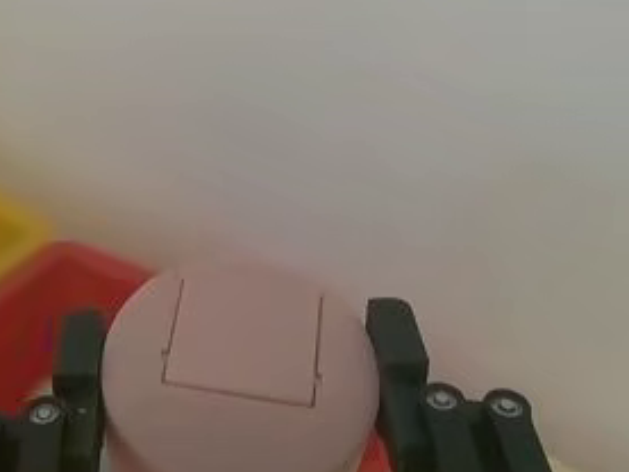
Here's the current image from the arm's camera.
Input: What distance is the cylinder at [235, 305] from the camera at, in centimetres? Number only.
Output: 16.1
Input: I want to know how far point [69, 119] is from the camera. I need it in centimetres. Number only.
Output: 42.8
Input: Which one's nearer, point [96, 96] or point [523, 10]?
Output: point [523, 10]
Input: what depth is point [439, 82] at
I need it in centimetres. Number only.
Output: 32.3
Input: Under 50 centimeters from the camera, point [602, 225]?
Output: yep
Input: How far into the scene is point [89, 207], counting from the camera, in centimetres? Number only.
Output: 44.9
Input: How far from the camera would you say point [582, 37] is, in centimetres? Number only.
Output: 29.0
